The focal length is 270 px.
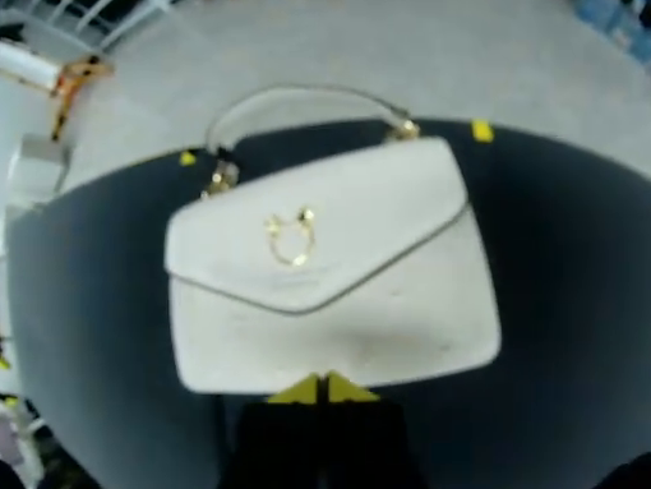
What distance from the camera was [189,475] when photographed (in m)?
0.21

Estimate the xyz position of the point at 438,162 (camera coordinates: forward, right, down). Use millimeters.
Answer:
(131, 60, -44)

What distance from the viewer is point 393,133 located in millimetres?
192

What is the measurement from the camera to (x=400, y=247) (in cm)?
12.9

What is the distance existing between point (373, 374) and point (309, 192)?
0.335 feet

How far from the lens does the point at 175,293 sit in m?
0.16

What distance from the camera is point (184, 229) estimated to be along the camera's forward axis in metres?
0.17

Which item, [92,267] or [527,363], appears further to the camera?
[92,267]

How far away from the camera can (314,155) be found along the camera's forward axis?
0.21m

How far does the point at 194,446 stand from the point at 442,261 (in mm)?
304

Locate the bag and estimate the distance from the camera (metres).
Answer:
[335, 273], 0.134 metres

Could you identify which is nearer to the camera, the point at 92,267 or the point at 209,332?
the point at 209,332

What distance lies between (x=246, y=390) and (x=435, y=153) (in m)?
0.17

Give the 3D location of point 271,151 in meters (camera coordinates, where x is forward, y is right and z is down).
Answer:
(0.219, -0.045, -0.080)

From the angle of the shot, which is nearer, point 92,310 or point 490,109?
point 490,109

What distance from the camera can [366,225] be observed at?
13.5 cm

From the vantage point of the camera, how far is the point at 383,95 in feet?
0.68

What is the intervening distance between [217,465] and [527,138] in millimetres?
437
